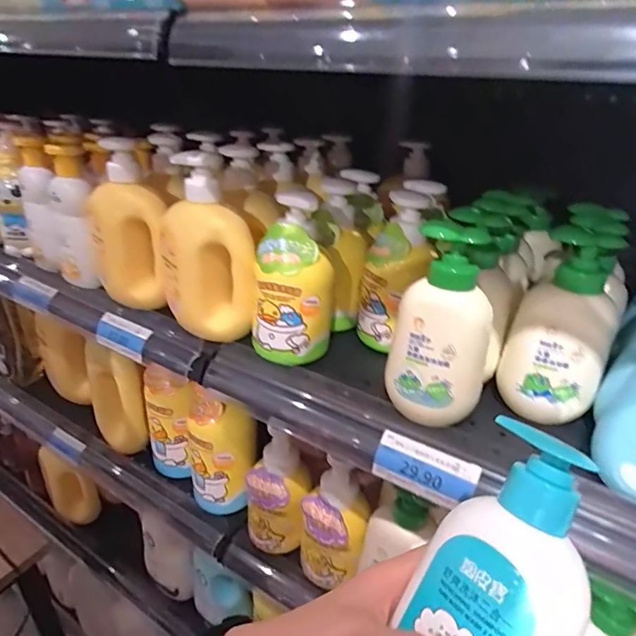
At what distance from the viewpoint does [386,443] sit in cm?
37.9

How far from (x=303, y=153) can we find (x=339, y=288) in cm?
22.1

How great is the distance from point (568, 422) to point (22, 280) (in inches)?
26.76

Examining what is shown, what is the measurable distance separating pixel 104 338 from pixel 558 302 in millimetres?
486

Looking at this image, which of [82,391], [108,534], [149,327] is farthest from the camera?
[108,534]

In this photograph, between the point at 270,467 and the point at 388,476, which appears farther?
the point at 270,467

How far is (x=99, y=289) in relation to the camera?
0.580 metres

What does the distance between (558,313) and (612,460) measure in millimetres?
111

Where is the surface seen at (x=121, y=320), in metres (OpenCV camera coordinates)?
(-0.231, 0.003, 0.538)

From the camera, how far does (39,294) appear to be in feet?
1.993

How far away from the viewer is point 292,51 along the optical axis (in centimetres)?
27.8

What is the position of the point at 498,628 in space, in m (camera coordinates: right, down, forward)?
(0.075, 0.130, 0.190)

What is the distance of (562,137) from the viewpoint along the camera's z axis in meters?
0.577

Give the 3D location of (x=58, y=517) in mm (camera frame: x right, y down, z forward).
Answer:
(-573, 442, 1010)

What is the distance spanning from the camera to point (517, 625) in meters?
0.188

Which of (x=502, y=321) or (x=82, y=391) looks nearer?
(x=502, y=321)

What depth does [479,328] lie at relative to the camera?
342mm

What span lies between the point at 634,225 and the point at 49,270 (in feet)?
2.573

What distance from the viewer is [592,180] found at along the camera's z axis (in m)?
0.587

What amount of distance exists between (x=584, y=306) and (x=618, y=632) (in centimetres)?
27.5

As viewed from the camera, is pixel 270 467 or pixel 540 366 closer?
pixel 540 366

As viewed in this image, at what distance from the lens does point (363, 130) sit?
0.644 m

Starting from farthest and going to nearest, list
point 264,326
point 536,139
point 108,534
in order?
point 108,534 > point 536,139 > point 264,326
